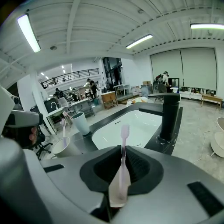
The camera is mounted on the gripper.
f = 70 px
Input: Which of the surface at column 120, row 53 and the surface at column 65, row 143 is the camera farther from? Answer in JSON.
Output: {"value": "surface at column 120, row 53"}
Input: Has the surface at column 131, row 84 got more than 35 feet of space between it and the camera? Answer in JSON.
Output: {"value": false}
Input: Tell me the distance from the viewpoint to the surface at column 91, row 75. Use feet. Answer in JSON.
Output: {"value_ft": 18}
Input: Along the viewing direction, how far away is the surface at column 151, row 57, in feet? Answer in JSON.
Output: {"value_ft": 9}
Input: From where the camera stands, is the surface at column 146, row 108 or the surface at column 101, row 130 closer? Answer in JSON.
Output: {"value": "surface at column 146, row 108"}
